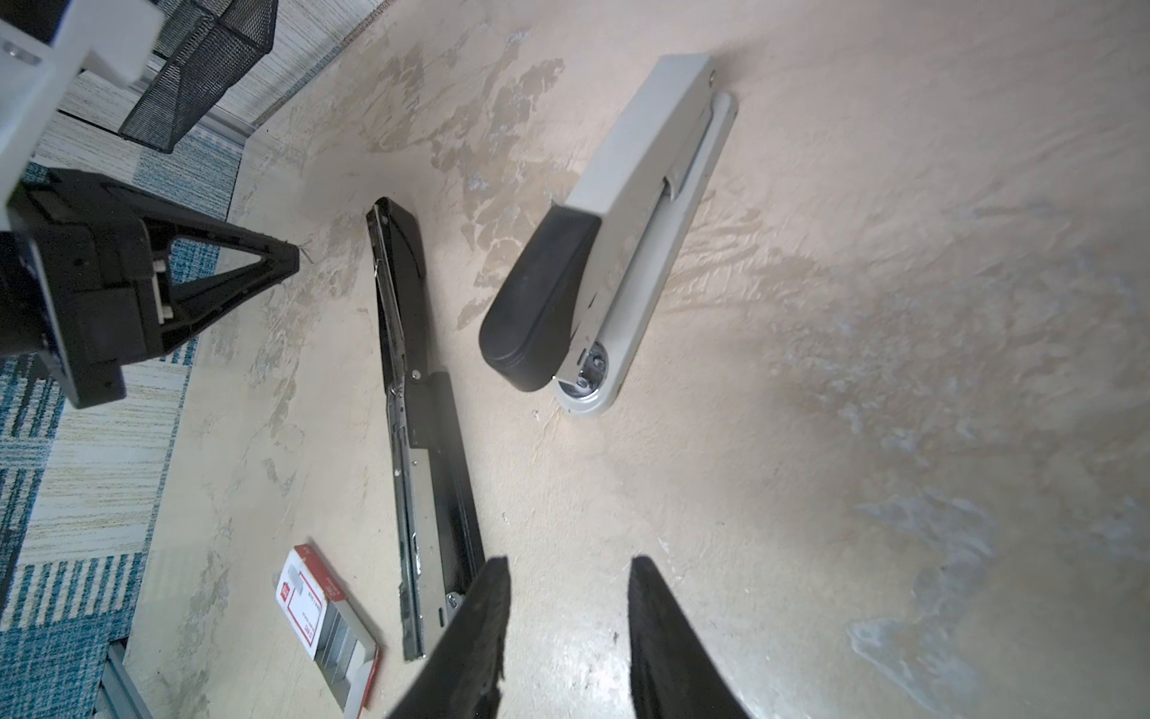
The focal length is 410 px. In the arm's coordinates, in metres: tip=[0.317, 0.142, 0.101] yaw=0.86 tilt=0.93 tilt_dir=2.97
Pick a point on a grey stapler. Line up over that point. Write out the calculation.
Grey stapler: pixel (622, 217)
Spot straight below the gripper: (685, 541)
Offset right in the picture ≈ 0.002 m
Offset up in the picture ≈ 0.113 m
Picture right, in the arm's axes = (cos(yaw), sin(yaw)) = (cos(0.86), sin(0.86)) = (0.652, 0.758)
Picture up, in the arm's axes = (-sin(yaw), cos(yaw)) = (-0.758, 0.652)
Move = offset right * picture right + offset up * picture up = 0.002 * (0.652, 0.758) + 0.113 * (-0.758, 0.652) = (-0.084, 0.075) m
Target = tip + move = (0.317, 0.142) + (-0.084, 0.075) = (0.233, 0.217) m
Distance to move = sqrt((-0.084)^2 + 0.075^2) = 0.113 m
Lined up already (within 0.02 m)? 0.113 >= 0.02, so no
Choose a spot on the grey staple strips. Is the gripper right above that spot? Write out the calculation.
Grey staple strips: pixel (339, 647)
Spot straight below the gripper: (685, 541)
Offset right in the picture ≈ -0.229 m
Offset up in the picture ≈ -0.072 m
Picture right, in the arm's axes = (cos(yaw), sin(yaw)) = (cos(0.86), sin(0.86)) = (0.652, 0.758)
Picture up, in the arm's axes = (-sin(yaw), cos(yaw)) = (-0.758, 0.652)
Move = offset right * picture right + offset up * picture up = -0.229 * (0.652, 0.758) + (-0.072) * (-0.758, 0.652) = (-0.095, -0.221) m
Target = tip + move = (0.317, 0.142) + (-0.095, -0.221) = (0.222, -0.079) m
Distance to move = sqrt((-0.095)^2 + (-0.221)^2) = 0.241 m
Lined up (within 0.02 m)? 0.241 >= 0.02, so no
